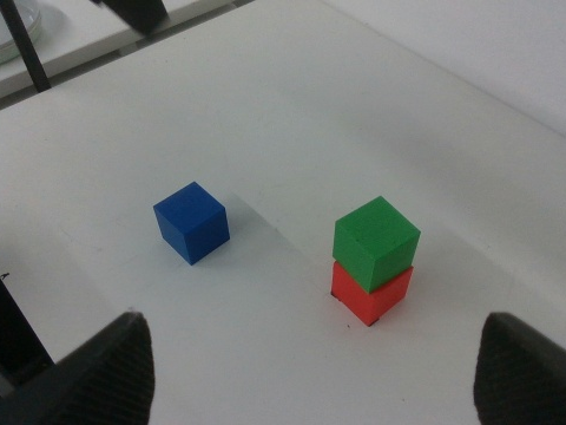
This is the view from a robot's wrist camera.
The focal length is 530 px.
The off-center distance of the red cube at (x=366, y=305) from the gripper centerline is 6.3 cm to the right.
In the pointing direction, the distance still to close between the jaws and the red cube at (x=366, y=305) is 30.7 cm.
